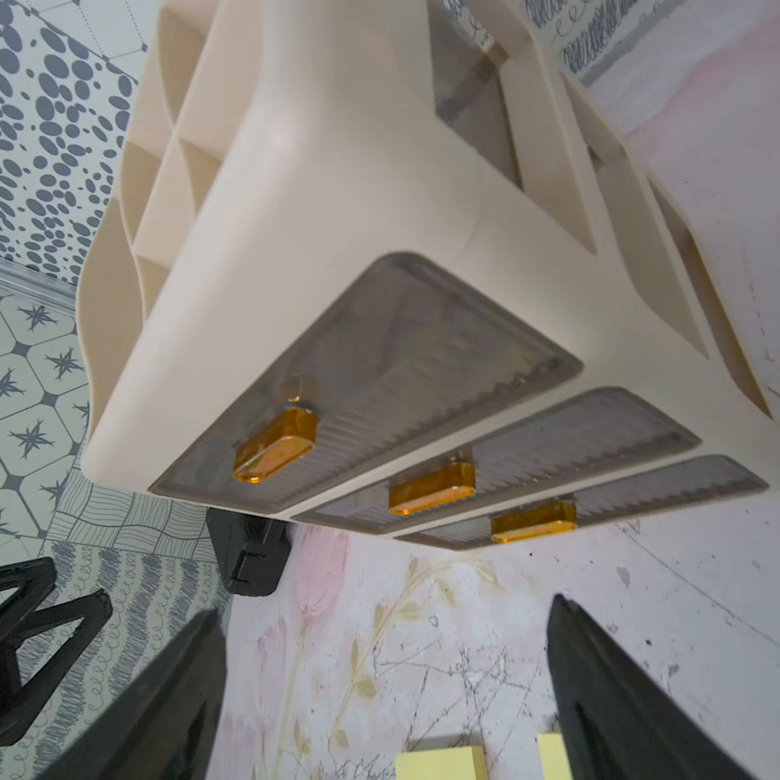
How far from the camera would you say the gold handle seen at (281, 442) is? No need to be exact. Its depth is about 14 cm.
lateral delta fingertips to the gold handle seen at (281, 442)
No need to be exact. Estimate: 3 cm left.
Does pointing the jaws straight at the gold handle seen at (281, 442) require an upward or a downward shift in the gripper camera image? I'd say up.
